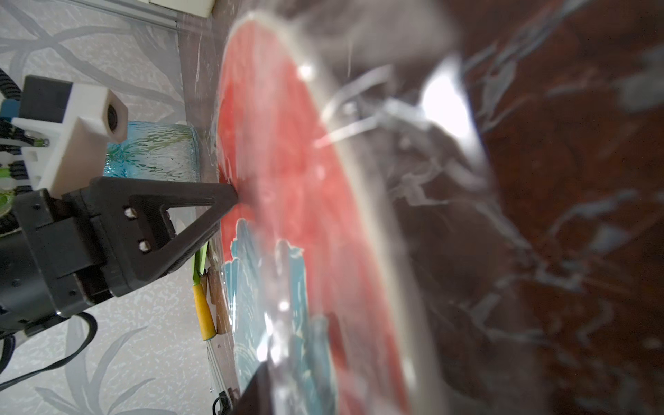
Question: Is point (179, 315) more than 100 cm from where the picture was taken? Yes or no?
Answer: No.

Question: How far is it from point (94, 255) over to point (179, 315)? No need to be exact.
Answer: 58 cm

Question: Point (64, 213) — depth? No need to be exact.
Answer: Point (64, 213) sits about 13 cm away.

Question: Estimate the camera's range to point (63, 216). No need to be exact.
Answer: I'd say 13 cm.

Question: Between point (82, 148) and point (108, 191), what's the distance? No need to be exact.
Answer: Just about 5 cm.

